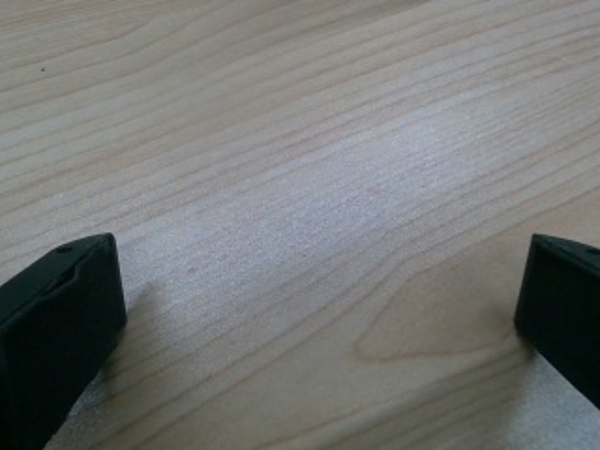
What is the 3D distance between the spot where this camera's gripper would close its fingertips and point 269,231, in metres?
0.01

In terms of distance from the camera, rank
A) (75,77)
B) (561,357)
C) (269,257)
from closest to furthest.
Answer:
(561,357), (269,257), (75,77)

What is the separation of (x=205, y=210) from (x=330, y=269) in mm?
37

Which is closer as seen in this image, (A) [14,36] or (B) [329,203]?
(B) [329,203]

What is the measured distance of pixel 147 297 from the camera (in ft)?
0.32

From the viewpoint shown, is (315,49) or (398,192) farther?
(315,49)

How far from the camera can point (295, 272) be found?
0.338 ft

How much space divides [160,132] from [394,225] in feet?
0.24

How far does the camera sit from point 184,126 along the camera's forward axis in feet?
0.40

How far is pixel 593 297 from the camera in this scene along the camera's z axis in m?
0.07

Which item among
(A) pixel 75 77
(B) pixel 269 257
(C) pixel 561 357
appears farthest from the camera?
(A) pixel 75 77

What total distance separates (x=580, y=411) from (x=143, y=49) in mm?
159

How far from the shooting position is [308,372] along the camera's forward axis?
93 millimetres

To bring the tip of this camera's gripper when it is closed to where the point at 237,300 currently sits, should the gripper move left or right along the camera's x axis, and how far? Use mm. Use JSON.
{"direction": "left", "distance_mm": 19}

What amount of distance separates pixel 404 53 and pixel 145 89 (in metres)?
0.09

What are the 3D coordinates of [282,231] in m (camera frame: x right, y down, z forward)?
(-0.005, 0.002, 0.108)

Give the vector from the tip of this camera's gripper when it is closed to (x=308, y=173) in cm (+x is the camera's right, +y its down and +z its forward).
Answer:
(-0.2, -2.2, 0.3)

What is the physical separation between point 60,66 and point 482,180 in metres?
0.14

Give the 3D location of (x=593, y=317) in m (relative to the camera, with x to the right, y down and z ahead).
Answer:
(0.049, 0.016, 0.071)

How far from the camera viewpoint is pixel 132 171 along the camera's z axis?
11.4 cm

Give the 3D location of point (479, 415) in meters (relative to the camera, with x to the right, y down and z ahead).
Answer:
(0.039, 0.042, 0.091)

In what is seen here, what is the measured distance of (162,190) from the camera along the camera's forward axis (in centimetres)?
11.2

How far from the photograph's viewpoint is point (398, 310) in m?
0.10

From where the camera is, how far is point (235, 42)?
139 millimetres

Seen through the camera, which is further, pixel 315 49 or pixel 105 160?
pixel 315 49

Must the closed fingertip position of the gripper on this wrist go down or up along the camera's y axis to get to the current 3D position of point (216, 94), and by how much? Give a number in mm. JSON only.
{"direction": "up", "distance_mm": 49}
